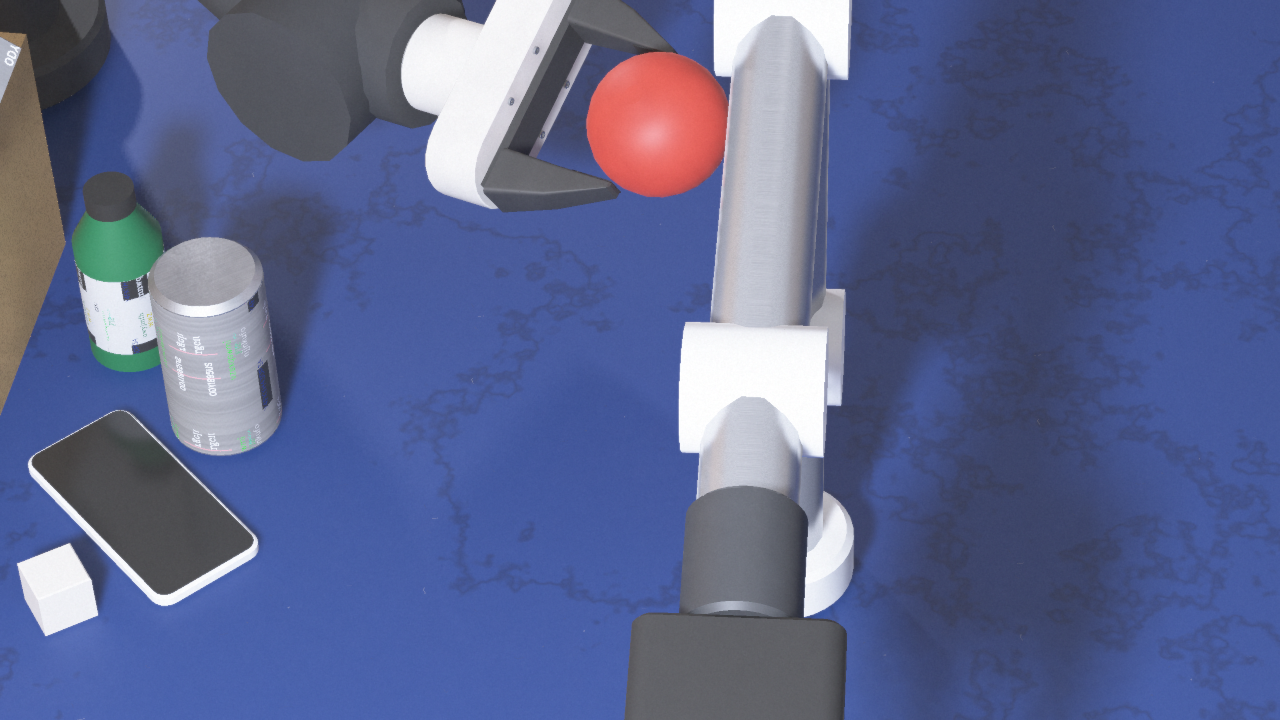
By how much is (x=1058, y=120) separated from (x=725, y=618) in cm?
80.1

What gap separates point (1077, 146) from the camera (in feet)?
7.86

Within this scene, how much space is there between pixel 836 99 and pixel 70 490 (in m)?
0.57

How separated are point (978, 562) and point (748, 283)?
40.3 cm

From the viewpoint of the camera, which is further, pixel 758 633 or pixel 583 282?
pixel 583 282

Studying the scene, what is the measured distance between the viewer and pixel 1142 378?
2246mm

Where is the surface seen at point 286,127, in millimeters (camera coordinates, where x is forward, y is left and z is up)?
(2261, 212, 139)

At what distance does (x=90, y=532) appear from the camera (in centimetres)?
217.4

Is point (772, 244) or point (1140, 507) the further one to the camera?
point (1140, 507)

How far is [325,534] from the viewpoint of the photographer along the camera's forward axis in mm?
2176

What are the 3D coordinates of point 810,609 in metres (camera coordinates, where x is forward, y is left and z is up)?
(2.113, -0.096, -0.140)

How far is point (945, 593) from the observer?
2130mm

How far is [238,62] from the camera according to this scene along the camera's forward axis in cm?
224.8

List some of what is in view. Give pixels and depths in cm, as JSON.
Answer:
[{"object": "can", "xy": [215, 345], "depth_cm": 215.5}, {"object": "bottle", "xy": [117, 272], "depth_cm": 221.8}]

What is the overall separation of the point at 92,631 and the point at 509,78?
1.297ft

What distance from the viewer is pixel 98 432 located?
2229mm

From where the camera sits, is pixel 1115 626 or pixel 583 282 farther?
pixel 583 282

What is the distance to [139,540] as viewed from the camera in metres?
2.17
